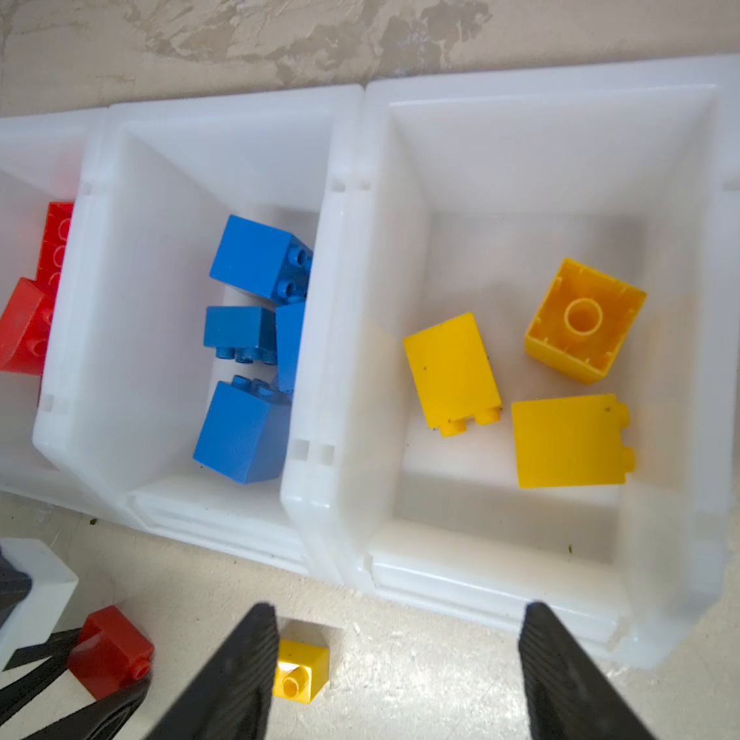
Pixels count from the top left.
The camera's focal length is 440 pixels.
Query: How much is the width of the yellow brick @ (x=569, y=447), in mm? Answer in a sentence.
Result: I'd say 38 millimeters.
Query: Which is the far one, the yellow lego @ (x=590, y=306) or the small blue brick @ (x=261, y=264)? Answer in a sentence.
Result: The small blue brick sits farther back.
Query: Checking: how far is the yellow brick @ (x=569, y=447) from my camera right now, in mm? Tell me briefly.
Result: Close to 169 millimeters.
